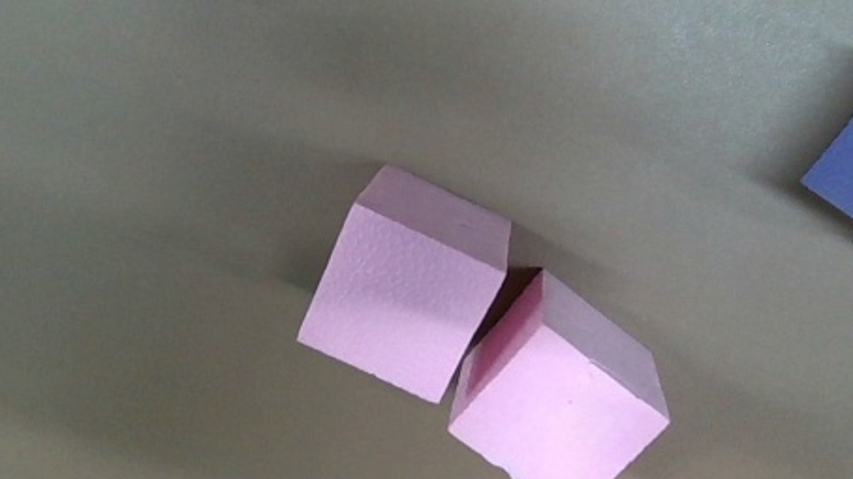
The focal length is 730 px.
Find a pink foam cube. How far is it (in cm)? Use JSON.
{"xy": [416, 267], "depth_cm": 25.7}
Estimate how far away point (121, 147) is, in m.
0.327
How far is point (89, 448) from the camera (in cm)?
37.8
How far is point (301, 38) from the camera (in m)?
0.303
